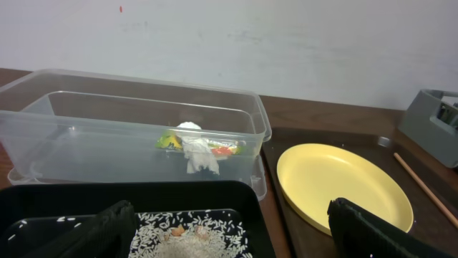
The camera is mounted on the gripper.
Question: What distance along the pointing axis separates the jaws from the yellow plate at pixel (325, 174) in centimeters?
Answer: 22.8 centimetres

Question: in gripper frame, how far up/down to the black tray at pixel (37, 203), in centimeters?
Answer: Down 10.1 centimetres

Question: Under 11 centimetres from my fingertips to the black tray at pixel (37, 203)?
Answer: No

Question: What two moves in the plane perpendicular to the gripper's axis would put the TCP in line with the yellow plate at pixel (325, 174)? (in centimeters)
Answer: Right 15.0 centimetres, then down 15.4 centimetres

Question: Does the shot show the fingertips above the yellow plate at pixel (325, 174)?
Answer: No

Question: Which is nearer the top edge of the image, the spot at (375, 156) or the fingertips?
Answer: The spot at (375, 156)

